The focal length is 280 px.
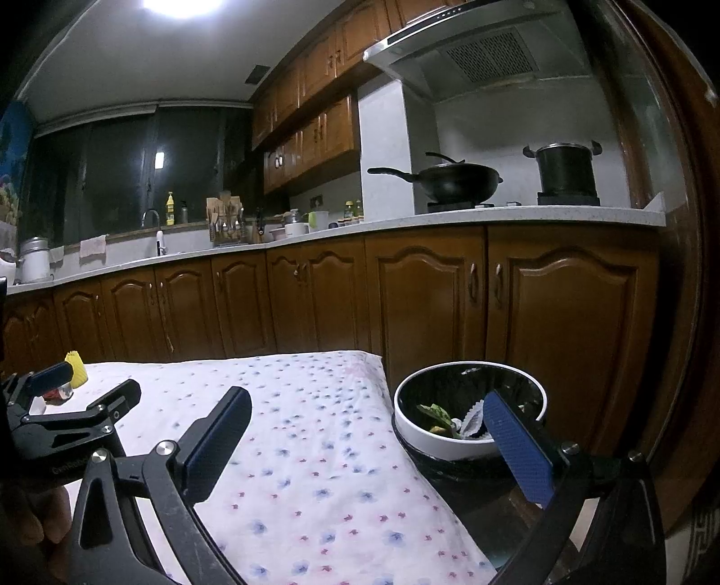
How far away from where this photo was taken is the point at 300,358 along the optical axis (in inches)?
21.45

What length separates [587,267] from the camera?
45.8cm

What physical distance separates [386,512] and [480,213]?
641 millimetres

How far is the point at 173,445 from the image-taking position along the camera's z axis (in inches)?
2.45

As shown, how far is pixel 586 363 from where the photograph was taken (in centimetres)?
48.8

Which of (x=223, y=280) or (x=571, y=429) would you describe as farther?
(x=223, y=280)

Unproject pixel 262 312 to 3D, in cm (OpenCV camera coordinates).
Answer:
(-65.0, 1.7, 165.0)

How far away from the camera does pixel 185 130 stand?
1.61 meters

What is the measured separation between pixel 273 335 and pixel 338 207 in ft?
3.26

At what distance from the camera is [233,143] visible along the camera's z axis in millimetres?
1933

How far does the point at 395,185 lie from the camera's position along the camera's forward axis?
1183 millimetres

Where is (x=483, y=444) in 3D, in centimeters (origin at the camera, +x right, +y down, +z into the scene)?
(11.4, 13.2, 22.9)

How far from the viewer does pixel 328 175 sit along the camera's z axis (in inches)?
69.08

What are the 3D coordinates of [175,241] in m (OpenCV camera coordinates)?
(-1.364, -0.487, 1.600)

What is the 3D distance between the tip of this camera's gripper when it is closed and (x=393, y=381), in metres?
0.91

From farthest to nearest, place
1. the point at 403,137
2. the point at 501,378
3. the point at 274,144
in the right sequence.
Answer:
the point at 274,144, the point at 403,137, the point at 501,378

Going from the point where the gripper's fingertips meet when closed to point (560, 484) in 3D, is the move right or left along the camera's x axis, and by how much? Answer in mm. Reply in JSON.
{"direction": "right", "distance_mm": 52}

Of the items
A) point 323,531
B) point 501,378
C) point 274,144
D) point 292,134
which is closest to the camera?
point 323,531

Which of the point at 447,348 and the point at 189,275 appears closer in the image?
the point at 447,348

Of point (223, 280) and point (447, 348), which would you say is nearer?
point (447, 348)

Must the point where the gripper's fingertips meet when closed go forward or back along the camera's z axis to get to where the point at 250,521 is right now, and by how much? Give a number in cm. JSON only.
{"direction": "forward", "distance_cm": 4.1}

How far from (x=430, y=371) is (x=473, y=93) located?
136.1cm

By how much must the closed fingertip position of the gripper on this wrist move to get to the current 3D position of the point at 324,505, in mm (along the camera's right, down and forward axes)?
(-38, 134, 66)

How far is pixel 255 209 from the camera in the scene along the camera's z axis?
1.99 m

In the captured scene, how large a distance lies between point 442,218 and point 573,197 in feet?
1.37

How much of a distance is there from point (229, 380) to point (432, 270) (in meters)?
0.60

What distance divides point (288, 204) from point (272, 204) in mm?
173
